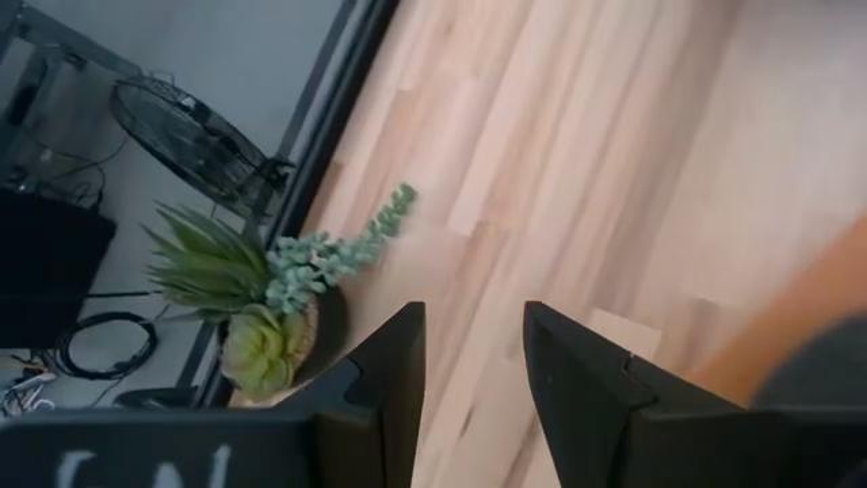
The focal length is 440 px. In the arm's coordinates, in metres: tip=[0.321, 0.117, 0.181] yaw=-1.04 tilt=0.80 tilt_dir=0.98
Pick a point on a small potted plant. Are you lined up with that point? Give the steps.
Small potted plant: pixel (258, 305)
Going straight down, the gripper lands at: (579, 375)
Error right in the picture ≈ -0.182 m
Error up in the picture ≈ 0.042 m
Picture right, in the arm's axes = (cos(yaw), sin(yaw)) = (cos(-1.04), sin(-1.04)) = (0.506, -0.862)
Picture up, in the arm's axes = (-sin(yaw), cos(yaw)) = (0.862, 0.506)
Move = error right × picture right + error up × picture up = -0.182 × (0.506, -0.862) + 0.042 × (0.862, 0.506) = (-0.056, 0.178) m
New position = tip + move = (0.321, 0.117) + (-0.056, 0.178) = (0.265, 0.295) m
Distance to move = √((-0.056)² + 0.178²) = 0.187 m
Lined up (within 0.02 m)? 0.187 ≥ 0.02, so no
